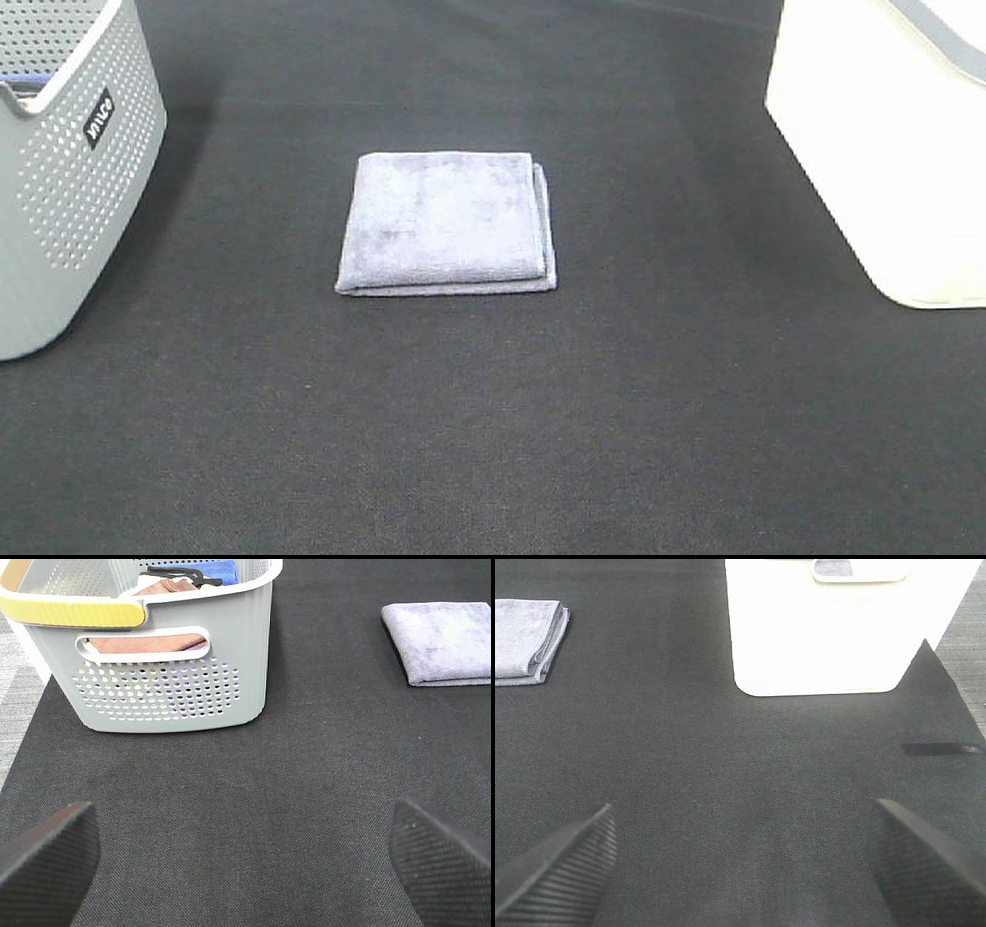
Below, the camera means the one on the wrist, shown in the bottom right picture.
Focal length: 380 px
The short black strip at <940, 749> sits 44 cm from the camera.
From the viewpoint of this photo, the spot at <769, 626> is 38 cm away.
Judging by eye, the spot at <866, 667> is 45 cm from the camera.
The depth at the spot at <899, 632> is 40 cm.
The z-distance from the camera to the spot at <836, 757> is 43 cm.
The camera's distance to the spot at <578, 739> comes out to 43 cm.
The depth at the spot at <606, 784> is 40 cm.
